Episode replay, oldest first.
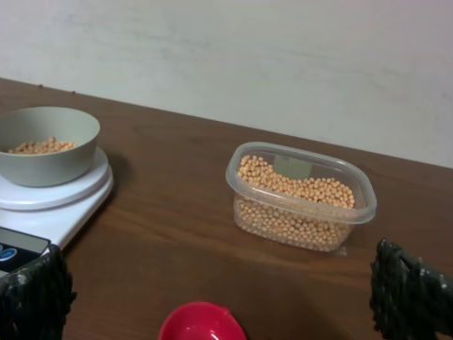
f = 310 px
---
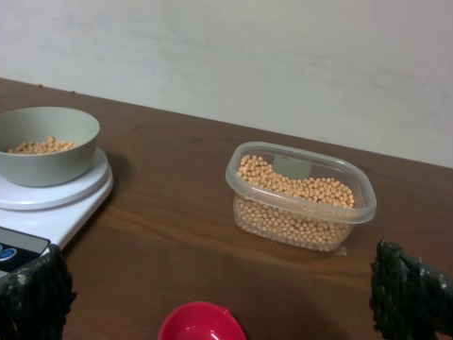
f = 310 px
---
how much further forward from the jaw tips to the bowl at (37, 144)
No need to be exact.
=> about 269mm
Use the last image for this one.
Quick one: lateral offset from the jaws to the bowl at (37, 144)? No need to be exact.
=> 214mm left
